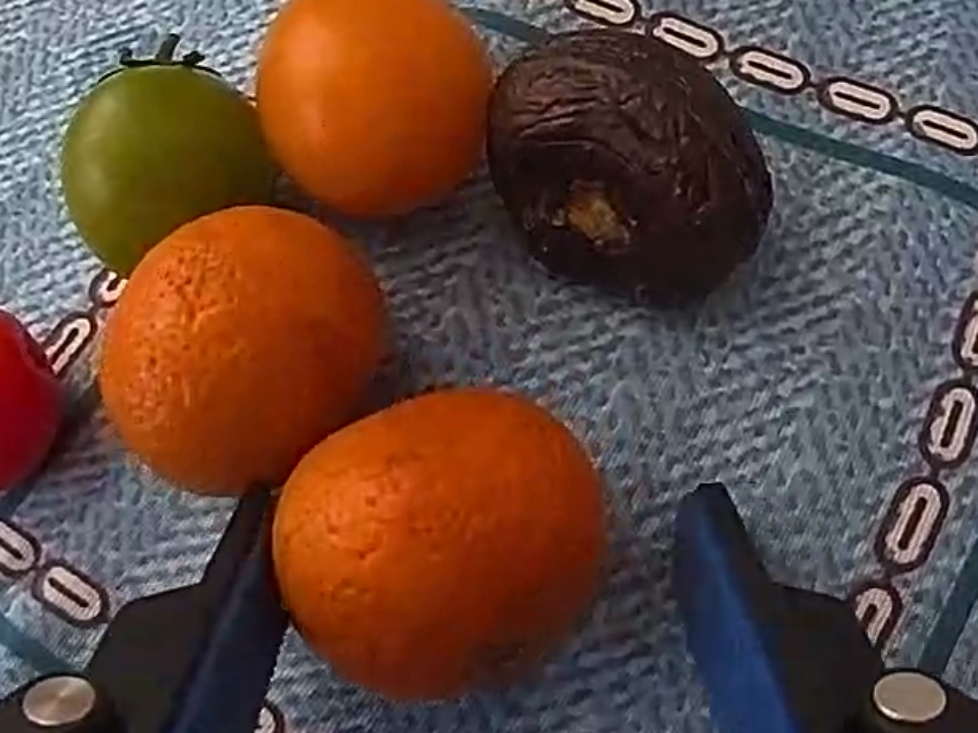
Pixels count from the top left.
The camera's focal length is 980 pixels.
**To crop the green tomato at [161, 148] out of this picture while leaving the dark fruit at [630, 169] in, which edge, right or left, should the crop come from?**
left

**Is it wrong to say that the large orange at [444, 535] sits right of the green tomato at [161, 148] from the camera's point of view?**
no

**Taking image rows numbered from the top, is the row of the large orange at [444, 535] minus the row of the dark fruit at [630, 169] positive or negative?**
positive

